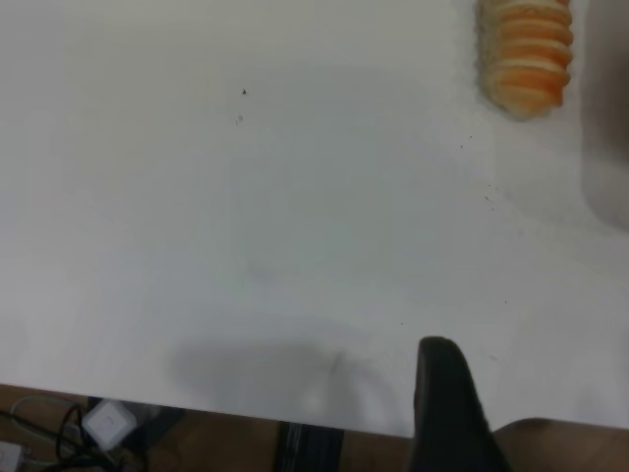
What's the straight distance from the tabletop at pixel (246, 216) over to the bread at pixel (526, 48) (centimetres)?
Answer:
23.1 centimetres
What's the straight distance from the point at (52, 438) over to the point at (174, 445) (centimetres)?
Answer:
20.9 centimetres
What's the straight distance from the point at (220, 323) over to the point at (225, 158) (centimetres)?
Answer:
12.0 centimetres
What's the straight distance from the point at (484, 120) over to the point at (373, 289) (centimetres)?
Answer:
15.6 centimetres
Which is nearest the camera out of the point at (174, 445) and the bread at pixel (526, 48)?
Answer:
the bread at pixel (526, 48)
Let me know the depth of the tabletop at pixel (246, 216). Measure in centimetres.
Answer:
43.4 centimetres
